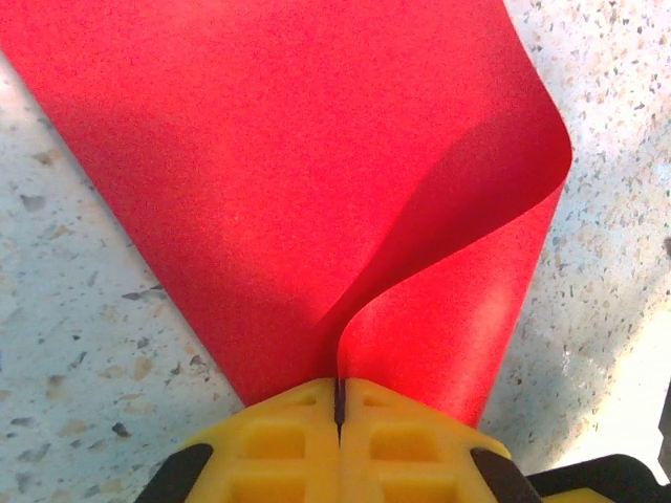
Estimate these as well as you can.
| the spot at pixel (154, 441) camera depth | 7.8 cm. |
| the spot at pixel (194, 159) camera range | 7.2 cm. |
| distance from camera to the spot at pixel (306, 261) | 8.5 cm. |
| the sheet near (283, 168) distance from viewpoint | 8.0 cm. |
| the spot at pixel (69, 281) z-depth | 6.7 cm. |
| the spot at pixel (310, 249) range from camera | 8.5 cm. |
| the spot at pixel (26, 392) distance from viewpoint | 6.7 cm. |
